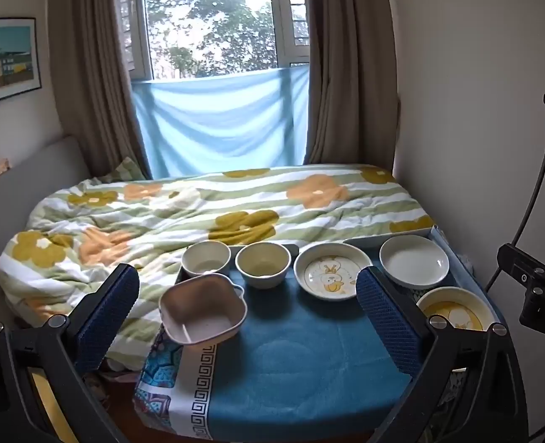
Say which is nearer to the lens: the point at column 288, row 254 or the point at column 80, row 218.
the point at column 288, row 254
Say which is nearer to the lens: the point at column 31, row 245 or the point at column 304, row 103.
the point at column 31, row 245
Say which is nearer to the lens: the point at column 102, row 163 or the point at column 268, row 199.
the point at column 268, row 199
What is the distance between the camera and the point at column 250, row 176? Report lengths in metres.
about 1.47 m
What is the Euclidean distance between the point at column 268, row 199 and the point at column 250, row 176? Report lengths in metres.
about 0.26 m
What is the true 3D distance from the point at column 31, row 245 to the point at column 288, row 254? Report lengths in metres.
about 1.05 m
